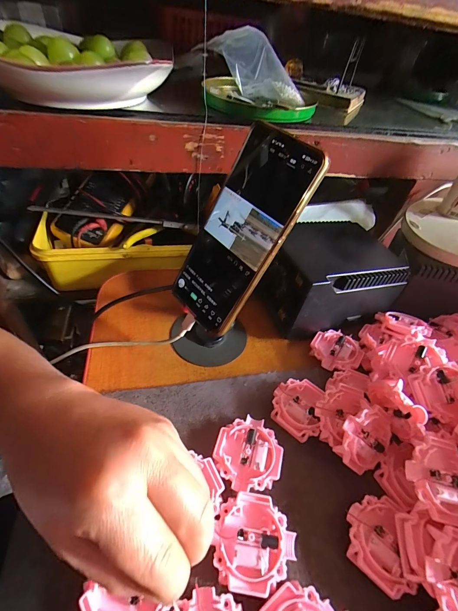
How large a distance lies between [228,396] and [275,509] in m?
0.097

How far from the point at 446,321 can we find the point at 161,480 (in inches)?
13.69

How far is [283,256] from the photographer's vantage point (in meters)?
0.324

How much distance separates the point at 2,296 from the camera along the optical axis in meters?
0.417

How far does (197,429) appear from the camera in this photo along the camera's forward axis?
0.834ft

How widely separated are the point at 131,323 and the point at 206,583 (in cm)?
23.6

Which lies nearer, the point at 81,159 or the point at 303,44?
the point at 81,159

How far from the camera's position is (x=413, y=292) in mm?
362

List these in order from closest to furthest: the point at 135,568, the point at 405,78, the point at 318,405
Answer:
the point at 135,568 < the point at 318,405 < the point at 405,78

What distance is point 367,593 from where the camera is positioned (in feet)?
0.646

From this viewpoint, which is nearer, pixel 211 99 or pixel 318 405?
pixel 318 405

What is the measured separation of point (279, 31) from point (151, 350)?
2.178ft

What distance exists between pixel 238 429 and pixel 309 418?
0.064 meters

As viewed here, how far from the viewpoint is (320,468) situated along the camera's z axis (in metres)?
0.246

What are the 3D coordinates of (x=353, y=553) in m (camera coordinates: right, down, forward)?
(0.084, 0.168, 0.202)

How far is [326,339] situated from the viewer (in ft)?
1.106

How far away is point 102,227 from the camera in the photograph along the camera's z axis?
42.5 centimetres

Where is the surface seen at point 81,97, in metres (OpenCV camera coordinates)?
(-0.124, -0.175, 0.251)

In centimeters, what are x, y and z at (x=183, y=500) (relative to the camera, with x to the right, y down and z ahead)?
(-2.2, 9.4, 14.4)

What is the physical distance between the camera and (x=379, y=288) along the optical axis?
0.325 meters

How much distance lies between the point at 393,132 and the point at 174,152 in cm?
25.9

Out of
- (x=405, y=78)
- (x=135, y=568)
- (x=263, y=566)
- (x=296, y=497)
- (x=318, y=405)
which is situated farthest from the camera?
(x=405, y=78)

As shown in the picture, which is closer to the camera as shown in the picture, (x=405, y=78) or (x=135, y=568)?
(x=135, y=568)
